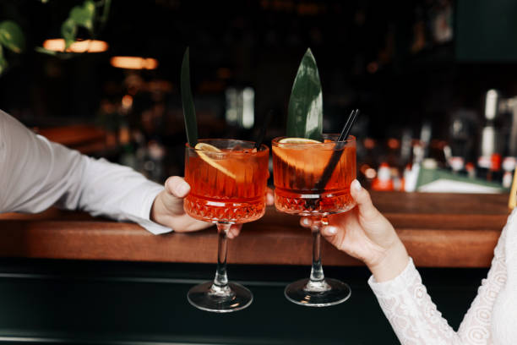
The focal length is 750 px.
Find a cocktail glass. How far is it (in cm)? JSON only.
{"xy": [225, 206], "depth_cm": 74.9}
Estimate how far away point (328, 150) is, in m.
0.74
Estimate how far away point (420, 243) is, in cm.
88.5
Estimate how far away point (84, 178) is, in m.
0.97
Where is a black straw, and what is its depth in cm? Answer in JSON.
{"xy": [337, 151], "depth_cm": 74.9}
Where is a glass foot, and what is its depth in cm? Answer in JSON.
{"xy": [318, 292], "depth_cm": 84.3}
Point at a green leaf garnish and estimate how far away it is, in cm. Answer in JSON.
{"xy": [188, 103], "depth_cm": 73.7}
